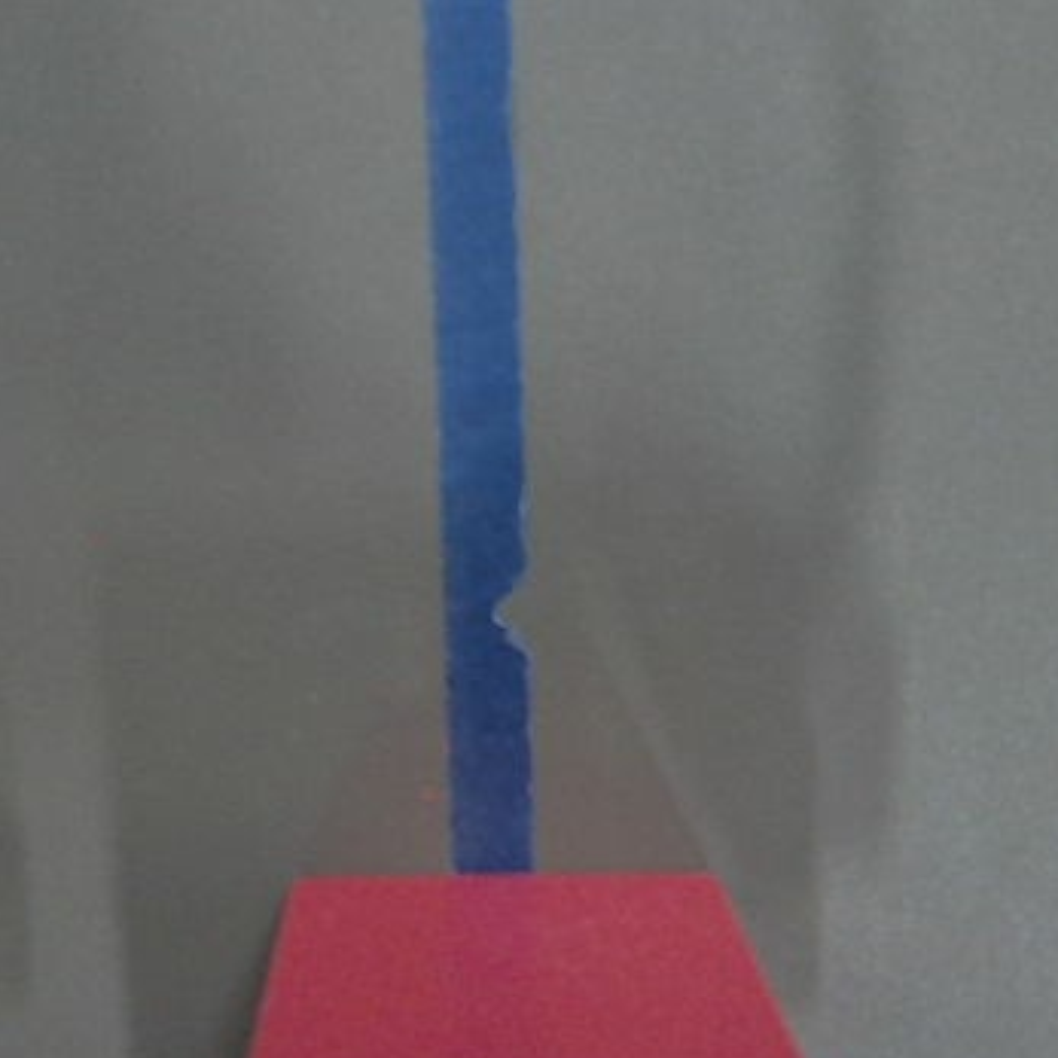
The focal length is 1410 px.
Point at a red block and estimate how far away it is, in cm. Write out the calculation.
Location: (419, 986)
Endpoints: (269, 984), (766, 984)
Apparent size = 766 - 269 = 497 px
True size ~ 5.0 cm
Depth = focal length * true size / apparent size = 1410 * 5.0 / 497 = 14.2 cm
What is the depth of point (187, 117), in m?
0.165
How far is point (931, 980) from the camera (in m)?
0.174
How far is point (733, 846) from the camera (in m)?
0.173
